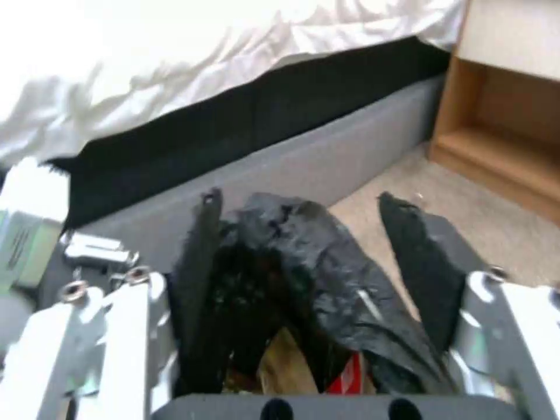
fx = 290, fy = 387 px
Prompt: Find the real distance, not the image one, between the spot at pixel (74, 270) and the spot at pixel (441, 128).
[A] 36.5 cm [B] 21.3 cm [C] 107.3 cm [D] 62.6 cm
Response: C

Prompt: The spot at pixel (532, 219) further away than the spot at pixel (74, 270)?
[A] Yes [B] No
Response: A

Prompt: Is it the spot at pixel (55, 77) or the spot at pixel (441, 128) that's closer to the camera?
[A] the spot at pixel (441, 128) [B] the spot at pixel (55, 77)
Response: B

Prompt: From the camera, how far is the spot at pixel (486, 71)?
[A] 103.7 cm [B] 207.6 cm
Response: A

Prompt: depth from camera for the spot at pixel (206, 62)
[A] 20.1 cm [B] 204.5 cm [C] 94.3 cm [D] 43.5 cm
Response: D

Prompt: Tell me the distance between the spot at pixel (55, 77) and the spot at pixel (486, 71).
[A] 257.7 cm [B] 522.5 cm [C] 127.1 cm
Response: C

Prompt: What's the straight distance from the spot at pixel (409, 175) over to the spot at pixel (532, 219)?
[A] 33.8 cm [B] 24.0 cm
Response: A

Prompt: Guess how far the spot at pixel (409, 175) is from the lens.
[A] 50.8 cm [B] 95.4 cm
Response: B

